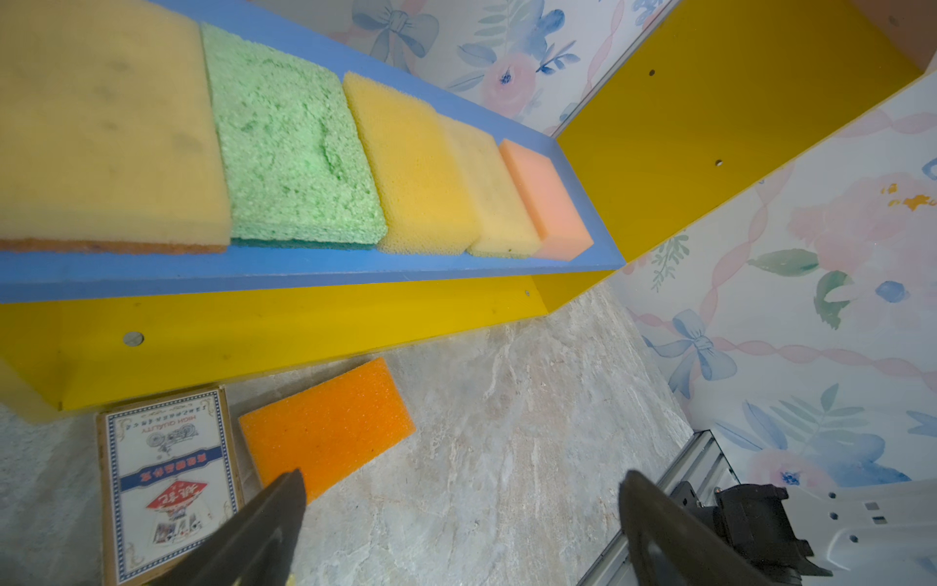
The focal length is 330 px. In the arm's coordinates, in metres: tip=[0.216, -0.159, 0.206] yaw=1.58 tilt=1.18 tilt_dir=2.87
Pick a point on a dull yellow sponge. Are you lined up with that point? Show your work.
Dull yellow sponge: at (112, 176)
Where the gripper would land if it went straight down: (299, 530)
Gap right in the image ≈ -0.119 m
Gap up in the image ≈ 0.084 m
Image right, in the arm's axes = (cos(yaw), sin(yaw)) = (cos(1.58), sin(1.58)) = (-0.009, 1.000)
Image up, in the arm's axes = (-sin(yaw), cos(yaw)) = (-1.000, -0.009)
Move = gap right × image right + gap up × image up = -0.119 × (-0.009, 1.000) + 0.084 × (-1.000, -0.009) = (-0.083, -0.120) m
Target = tip + move = (0.216, -0.159) + (-0.083, -0.120) = (0.133, -0.279) m
Distance to move = √((-0.083)² + (-0.120)²) = 0.146 m
Lined up (within 0.02 m)? 0.146 ≥ 0.02, so no
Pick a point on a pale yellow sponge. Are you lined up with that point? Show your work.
Pale yellow sponge: at (427, 204)
Where the gripper would land if it went straight down: (299, 530)
Gap right in the image ≈ -0.005 m, after correcting for the viewing angle (in raw pixels, the point is right of the landing spot)
Gap up in the image ≈ 0.142 m
Image right, in the arm's axes = (cos(yaw), sin(yaw)) = (cos(1.58), sin(1.58)) = (-0.009, 1.000)
Image up, in the arm's axes = (-sin(yaw), cos(yaw)) = (-1.000, -0.009)
Move = gap right × image right + gap up × image up = -0.005 × (-0.009, 1.000) + 0.142 × (-1.000, -0.009) = (-0.142, -0.006) m
Target = tip + move = (0.216, -0.159) + (-0.142, -0.006) = (0.074, -0.165) m
Distance to move = √((-0.142)² + (-0.006)²) = 0.142 m
Lined up (within 0.02 m)? 0.142 ≥ 0.02, so no
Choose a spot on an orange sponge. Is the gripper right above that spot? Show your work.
Orange sponge: at (330, 428)
Where the gripper would land if it went straight down: (299, 530)
Gap right in the image ≈ 0.002 m
Gap up in the image ≈ 0.060 m
Image right, in the arm's axes = (cos(yaw), sin(yaw)) = (cos(1.58), sin(1.58)) = (-0.009, 1.000)
Image up, in the arm's axes = (-sin(yaw), cos(yaw)) = (-1.000, -0.009)
Move = gap right × image right + gap up × image up = 0.002 × (-0.009, 1.000) + 0.060 × (-1.000, -0.009) = (-0.060, 0.001) m
Target = tip + move = (0.216, -0.159) + (-0.060, 0.001) = (0.156, -0.158) m
Distance to move = √((-0.060)² + 0.001²) = 0.060 m
Lined up (within 0.02 m)? 0.060 ≥ 0.02, so no
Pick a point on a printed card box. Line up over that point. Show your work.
Printed card box: at (171, 483)
Where the gripper would land if it went straight down: (299, 530)
Gap right in the image ≈ -0.080 m
Gap up in the image ≈ 0.019 m
Image right, in the arm's axes = (cos(yaw), sin(yaw)) = (cos(1.58), sin(1.58)) = (-0.009, 1.000)
Image up, in the arm's axes = (-sin(yaw), cos(yaw)) = (-1.000, -0.009)
Move = gap right × image right + gap up × image up = -0.080 × (-0.009, 1.000) + 0.019 × (-1.000, -0.009) = (-0.018, -0.080) m
Target = tip + move = (0.216, -0.159) + (-0.018, -0.080) = (0.198, -0.239) m
Distance to move = √((-0.018)² + (-0.080)²) = 0.082 m
Already lined up (within 0.02 m)? 0.082 ≥ 0.02, so no
